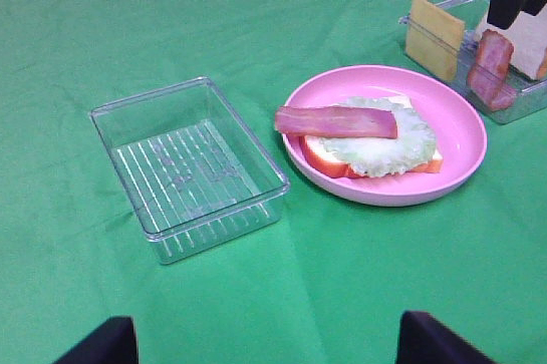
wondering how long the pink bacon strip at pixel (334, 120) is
Roughly 124 mm
